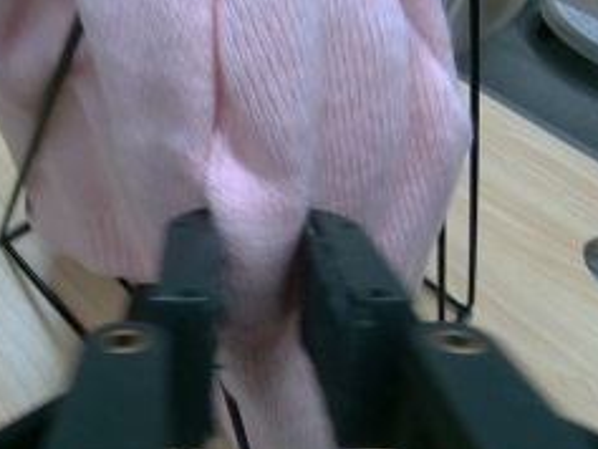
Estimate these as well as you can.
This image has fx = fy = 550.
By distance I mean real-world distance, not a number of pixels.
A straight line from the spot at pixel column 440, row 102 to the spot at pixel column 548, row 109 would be 160.3 centimeters long.
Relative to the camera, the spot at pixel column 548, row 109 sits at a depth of 156.3 centimeters.
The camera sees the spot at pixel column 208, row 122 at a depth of 8.8 centimeters.
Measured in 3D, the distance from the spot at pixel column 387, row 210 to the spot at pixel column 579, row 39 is 181.1 centimeters.
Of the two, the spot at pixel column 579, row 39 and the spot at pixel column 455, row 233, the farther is the spot at pixel column 579, row 39.
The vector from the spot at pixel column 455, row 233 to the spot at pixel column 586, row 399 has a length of 10.6 centimeters.
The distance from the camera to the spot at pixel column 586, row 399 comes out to 28.9 centimeters.
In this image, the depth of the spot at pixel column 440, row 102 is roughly 11.4 centimeters.
